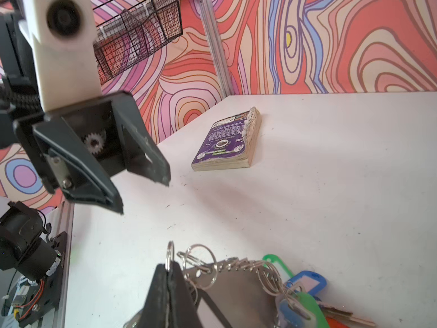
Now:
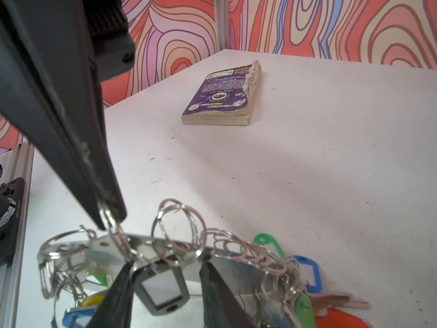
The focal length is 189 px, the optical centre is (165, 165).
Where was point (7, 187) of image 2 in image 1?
[54, 241]
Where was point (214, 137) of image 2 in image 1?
[220, 181]
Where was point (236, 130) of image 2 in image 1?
[239, 172]
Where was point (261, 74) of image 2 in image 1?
[260, 117]
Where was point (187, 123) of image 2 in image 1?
[197, 170]
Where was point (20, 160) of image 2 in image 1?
[63, 216]
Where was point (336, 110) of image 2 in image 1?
[330, 144]
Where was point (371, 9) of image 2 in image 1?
[349, 49]
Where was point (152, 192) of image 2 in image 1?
[168, 236]
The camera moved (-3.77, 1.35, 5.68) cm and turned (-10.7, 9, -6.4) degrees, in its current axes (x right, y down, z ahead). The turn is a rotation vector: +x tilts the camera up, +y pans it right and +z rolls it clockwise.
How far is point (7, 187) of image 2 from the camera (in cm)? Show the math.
In image 1: (54, 241)
Lens distortion: small, but non-square pixels can throw off triangulation
Estimated depth ~ 38.1 cm
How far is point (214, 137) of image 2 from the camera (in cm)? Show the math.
In image 1: (220, 181)
Lens distortion: small
With the camera's turn undone = (220, 181) rotated by (10.7, -9, 6.4) degrees = (189, 150)
Parallax in x = 189 - 214 = -25 px
Pixels from centre = 189 - 165 = 24 px
Depth = (focal length * move right - pixels from centre * move ahead) / parallax = (189 * (-3.77) - 24 * 5.68) / (-25) = (-712.53 - 136.32) / (-25) = -848.85 / (-25) = 34.0 cm
